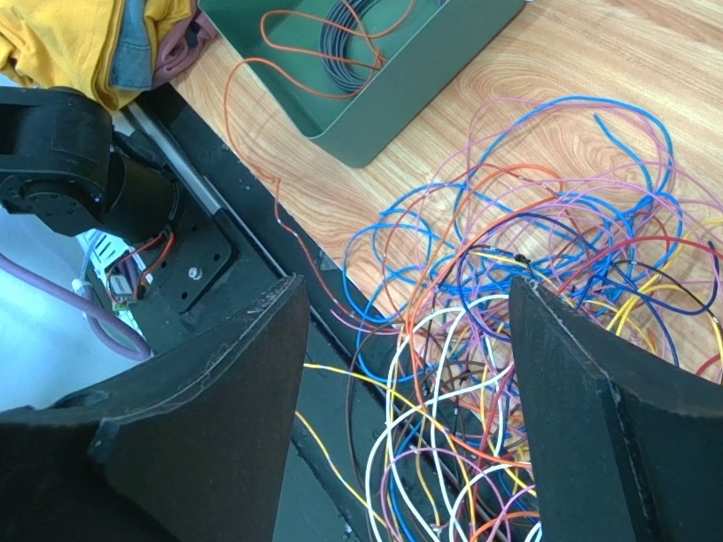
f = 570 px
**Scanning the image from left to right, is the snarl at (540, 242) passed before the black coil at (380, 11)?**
no

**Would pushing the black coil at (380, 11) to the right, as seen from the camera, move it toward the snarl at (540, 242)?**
yes

